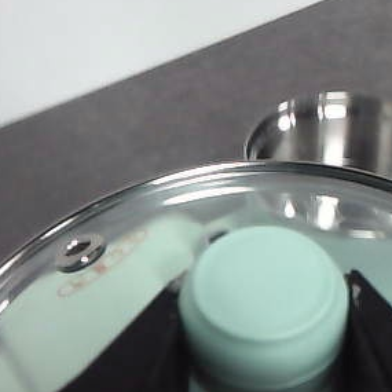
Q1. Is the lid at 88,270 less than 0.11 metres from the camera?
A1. No.

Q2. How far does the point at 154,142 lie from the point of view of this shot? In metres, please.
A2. 0.705 metres.

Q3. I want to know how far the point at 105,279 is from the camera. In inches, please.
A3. 6.9 inches.

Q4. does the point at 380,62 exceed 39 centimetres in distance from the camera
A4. Yes.

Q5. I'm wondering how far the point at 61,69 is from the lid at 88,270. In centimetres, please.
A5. 61.9 centimetres.

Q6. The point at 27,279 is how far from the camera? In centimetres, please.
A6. 17.9 centimetres.

